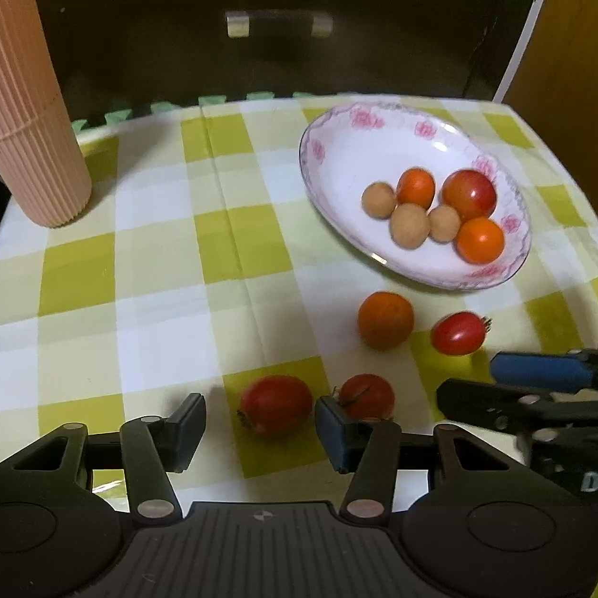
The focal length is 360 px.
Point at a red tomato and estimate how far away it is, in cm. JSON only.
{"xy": [275, 404], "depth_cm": 15.9}
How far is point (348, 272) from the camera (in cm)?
21.9
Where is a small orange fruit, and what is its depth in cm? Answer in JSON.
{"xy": [386, 314], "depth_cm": 18.3}
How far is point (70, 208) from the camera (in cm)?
21.5
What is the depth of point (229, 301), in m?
0.21
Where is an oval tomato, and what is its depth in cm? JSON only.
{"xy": [365, 396], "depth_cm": 16.7}
